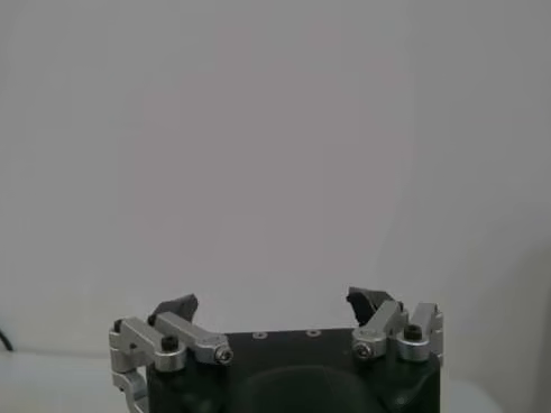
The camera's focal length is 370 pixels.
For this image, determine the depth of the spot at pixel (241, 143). Approx. 517mm.
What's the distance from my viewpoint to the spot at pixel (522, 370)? Approx. 527mm.
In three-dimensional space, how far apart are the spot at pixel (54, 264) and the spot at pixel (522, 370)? Approx. 709mm.
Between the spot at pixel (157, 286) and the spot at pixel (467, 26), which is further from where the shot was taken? The spot at pixel (157, 286).
